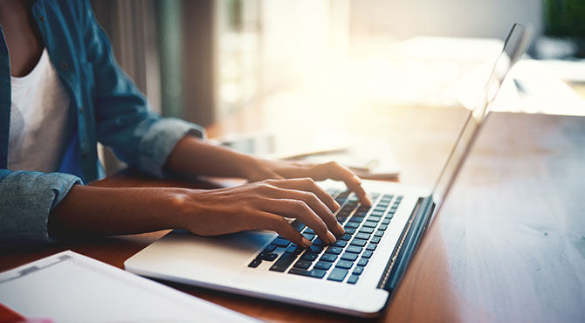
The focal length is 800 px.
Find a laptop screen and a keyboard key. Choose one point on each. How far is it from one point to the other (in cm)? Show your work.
Laptop screen: pixel (480, 111), depth ≈ 97.0 cm
Keyboard key: pixel (308, 272), depth ≈ 67.2 cm
Offset across the image ≈ 26.6 cm
Depth offset = 97.0 - 67.2 = 29.8 cm
Distance = √(offset across the image² + depth offset²) = √(26.6² + 29.8²) = 39.9 cm
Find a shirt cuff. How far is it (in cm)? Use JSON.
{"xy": [163, 142], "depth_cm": 100.0}
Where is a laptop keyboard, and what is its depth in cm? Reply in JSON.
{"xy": [342, 250], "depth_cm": 72.0}
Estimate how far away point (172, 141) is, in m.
1.000
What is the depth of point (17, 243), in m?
0.732
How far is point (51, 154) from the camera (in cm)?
104.3
